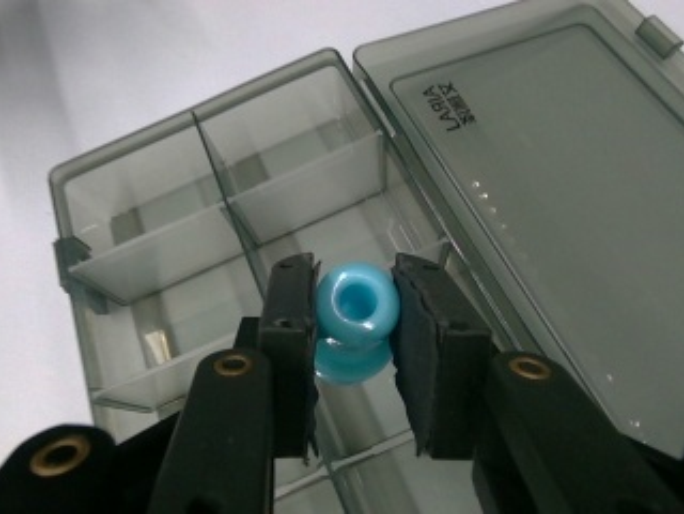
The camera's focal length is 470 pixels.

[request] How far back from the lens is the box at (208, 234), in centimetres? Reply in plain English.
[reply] Roughly 18.0 cm from the viewpoint.
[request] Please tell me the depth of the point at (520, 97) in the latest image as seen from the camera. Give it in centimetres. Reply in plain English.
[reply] Roughly 22.1 cm from the viewpoint.
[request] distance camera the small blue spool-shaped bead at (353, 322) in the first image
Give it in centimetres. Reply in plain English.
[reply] About 9.5 cm from the camera.
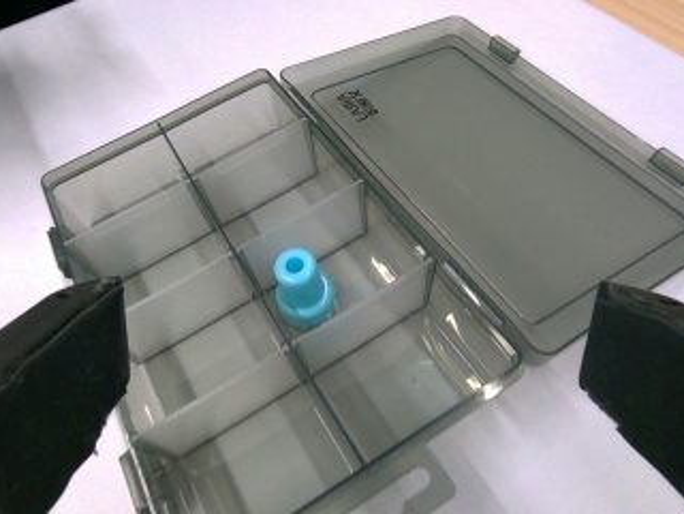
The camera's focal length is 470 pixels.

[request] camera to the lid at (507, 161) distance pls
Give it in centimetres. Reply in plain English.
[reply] About 25.5 cm from the camera.
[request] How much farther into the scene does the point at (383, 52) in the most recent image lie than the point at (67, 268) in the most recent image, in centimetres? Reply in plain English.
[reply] The point at (383, 52) in the most recent image is 8.6 cm farther back.
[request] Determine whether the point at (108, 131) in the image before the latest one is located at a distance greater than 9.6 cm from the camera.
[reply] Yep.
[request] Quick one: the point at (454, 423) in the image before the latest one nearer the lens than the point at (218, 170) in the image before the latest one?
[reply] Yep.
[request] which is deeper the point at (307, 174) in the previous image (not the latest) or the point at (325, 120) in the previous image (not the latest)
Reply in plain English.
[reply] The more distant is the point at (325, 120) in the previous image (not the latest).
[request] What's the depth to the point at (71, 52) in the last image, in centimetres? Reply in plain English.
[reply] Depth: 34.8 cm.
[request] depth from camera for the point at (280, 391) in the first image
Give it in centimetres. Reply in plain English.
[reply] The depth is 7.5 cm.
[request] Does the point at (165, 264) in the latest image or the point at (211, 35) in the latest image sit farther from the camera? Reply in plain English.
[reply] It's the point at (211, 35) in the latest image.
